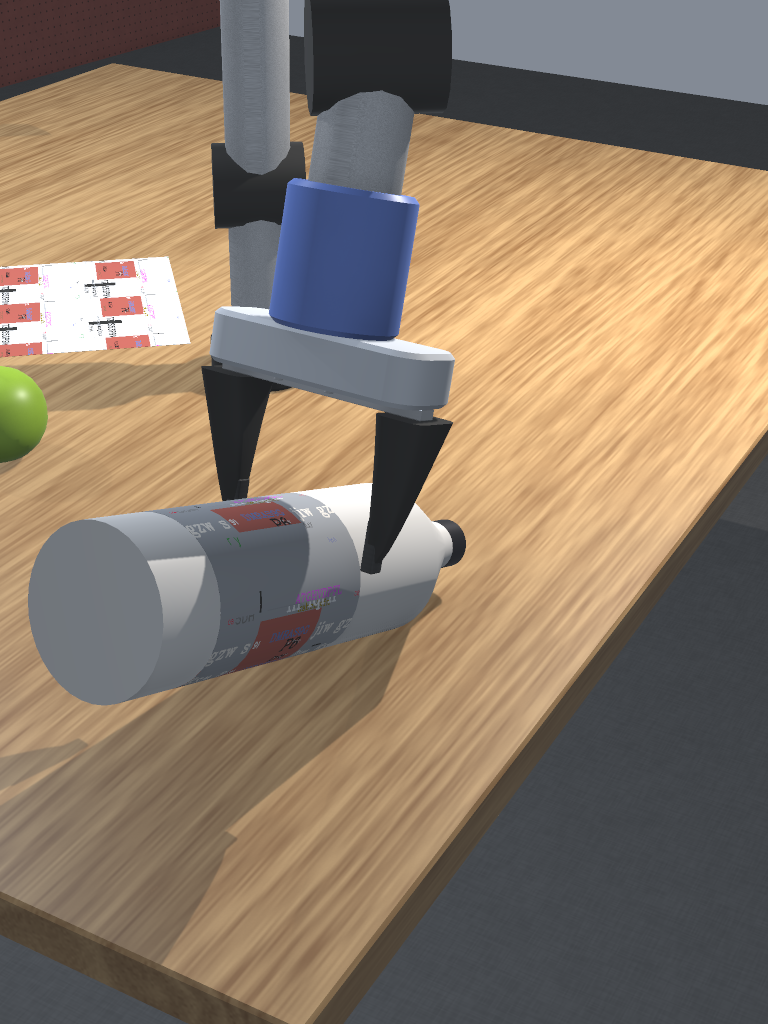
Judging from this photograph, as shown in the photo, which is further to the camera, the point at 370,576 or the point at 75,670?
the point at 370,576

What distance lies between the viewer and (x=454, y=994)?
1786mm

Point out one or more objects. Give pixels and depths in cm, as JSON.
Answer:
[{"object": "bottle", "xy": [222, 588], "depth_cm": 73.9}]

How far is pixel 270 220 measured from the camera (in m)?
1.180

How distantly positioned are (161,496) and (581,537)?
11.52 inches

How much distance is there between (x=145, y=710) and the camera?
0.874 m

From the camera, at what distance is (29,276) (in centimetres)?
144.4

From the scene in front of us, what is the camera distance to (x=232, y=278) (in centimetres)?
121.6

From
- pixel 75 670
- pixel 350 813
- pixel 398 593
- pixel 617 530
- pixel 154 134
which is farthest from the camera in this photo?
pixel 154 134

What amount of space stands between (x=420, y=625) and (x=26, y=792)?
0.263 meters

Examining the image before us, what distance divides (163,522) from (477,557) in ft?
1.074

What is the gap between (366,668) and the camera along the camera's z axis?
912mm

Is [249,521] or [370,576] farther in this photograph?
[370,576]

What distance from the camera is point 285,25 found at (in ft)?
3.631

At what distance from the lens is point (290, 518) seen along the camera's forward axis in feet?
2.646

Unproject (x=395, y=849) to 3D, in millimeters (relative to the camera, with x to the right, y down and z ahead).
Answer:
(6, 169, 778)

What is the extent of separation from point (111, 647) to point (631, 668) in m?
1.708

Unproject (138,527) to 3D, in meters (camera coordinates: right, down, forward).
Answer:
(-0.114, 0.007, 0.725)
